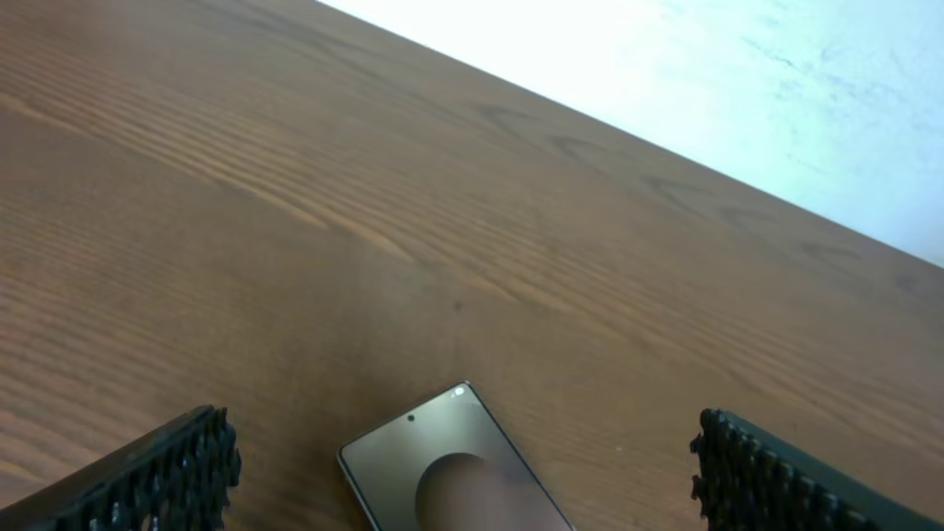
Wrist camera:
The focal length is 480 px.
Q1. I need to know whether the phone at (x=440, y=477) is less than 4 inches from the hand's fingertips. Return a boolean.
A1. False

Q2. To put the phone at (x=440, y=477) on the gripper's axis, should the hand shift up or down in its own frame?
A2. Down

